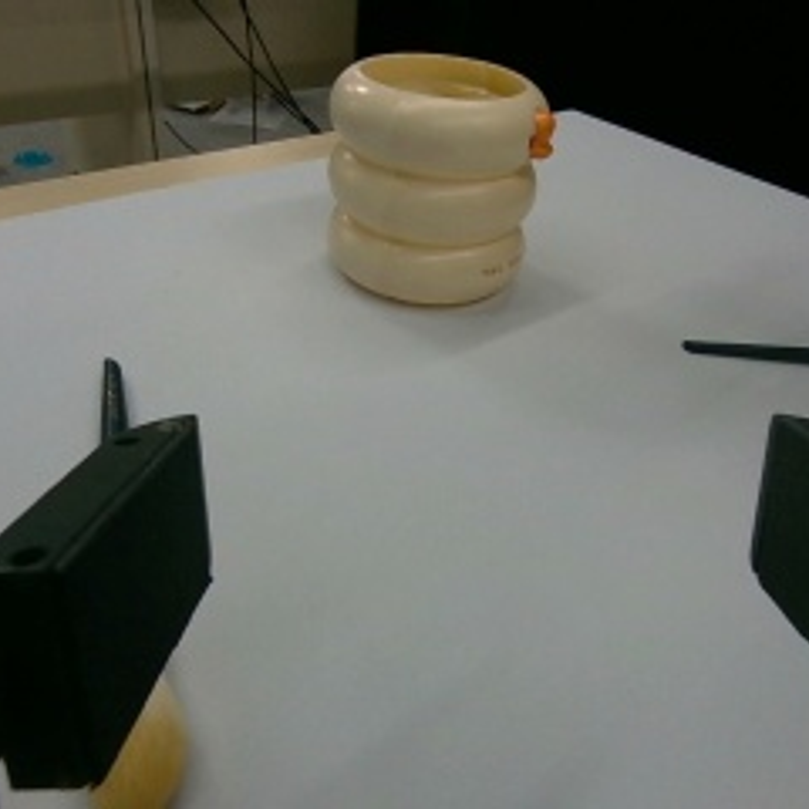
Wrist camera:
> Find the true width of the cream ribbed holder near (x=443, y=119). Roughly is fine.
That'd be about 9 cm.
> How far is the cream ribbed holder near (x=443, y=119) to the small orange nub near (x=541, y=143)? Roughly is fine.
5 cm or so.
